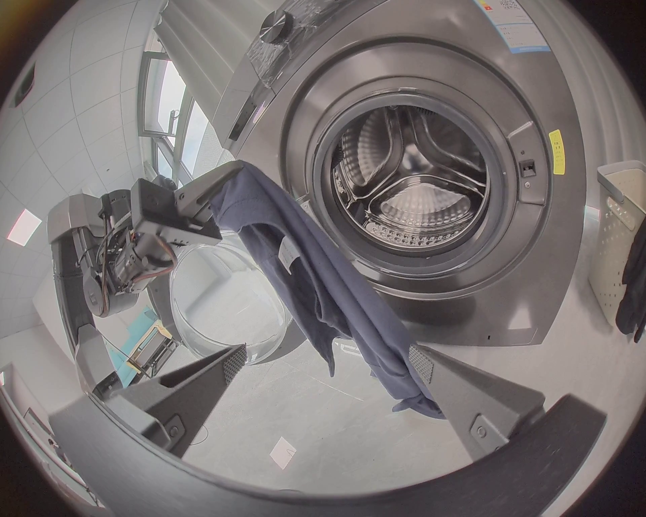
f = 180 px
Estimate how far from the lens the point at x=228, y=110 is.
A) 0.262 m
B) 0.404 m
A

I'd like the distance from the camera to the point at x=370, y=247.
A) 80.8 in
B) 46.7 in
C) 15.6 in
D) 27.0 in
C

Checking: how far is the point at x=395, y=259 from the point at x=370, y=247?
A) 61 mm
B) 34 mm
A

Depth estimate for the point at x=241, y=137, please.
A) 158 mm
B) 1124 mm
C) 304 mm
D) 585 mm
C

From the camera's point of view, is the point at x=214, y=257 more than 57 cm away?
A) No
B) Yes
A

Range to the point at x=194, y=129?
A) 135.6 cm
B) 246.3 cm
A

